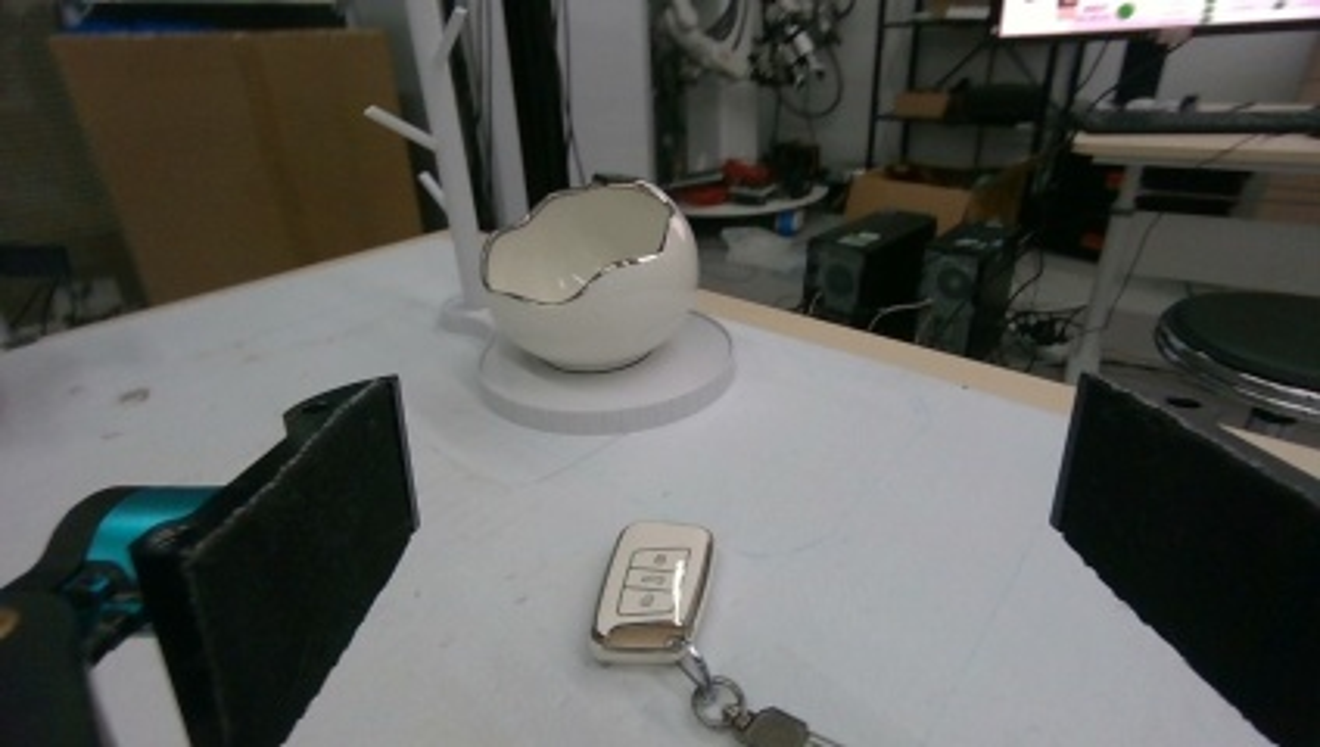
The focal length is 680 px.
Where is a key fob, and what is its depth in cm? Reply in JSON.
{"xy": [658, 577], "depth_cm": 25.8}
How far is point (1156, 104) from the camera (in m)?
1.343
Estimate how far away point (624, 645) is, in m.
0.236
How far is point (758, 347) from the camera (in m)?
0.471
